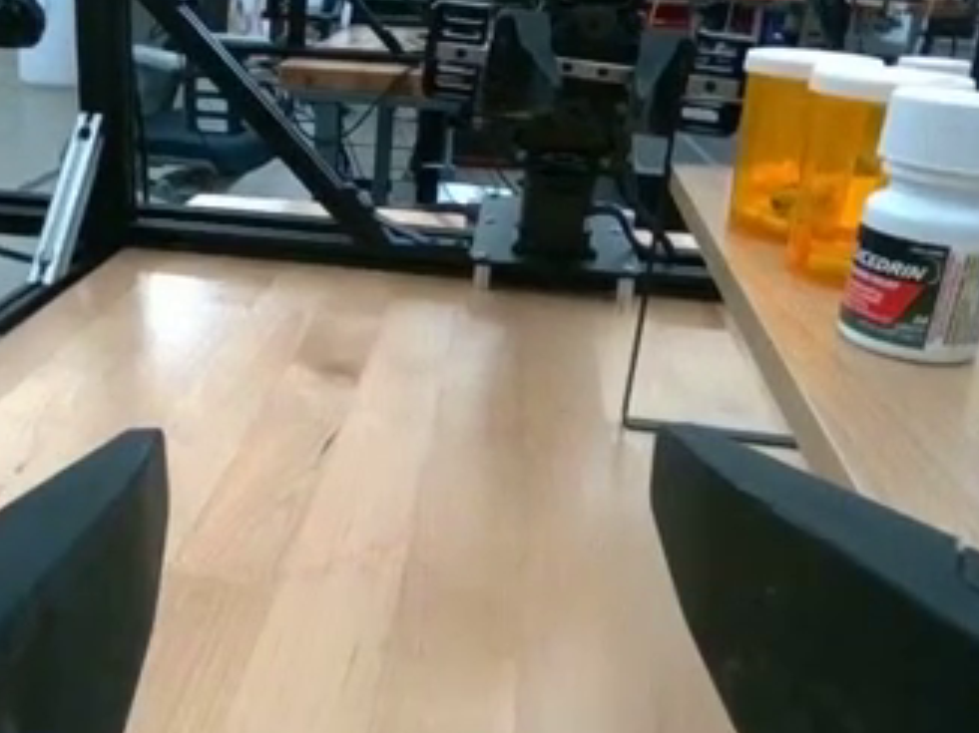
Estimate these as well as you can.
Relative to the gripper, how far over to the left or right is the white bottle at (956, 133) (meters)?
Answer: right by 0.138 m
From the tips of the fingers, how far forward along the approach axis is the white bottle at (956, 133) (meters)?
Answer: ~0.140 m
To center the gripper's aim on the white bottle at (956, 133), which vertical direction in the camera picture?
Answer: up
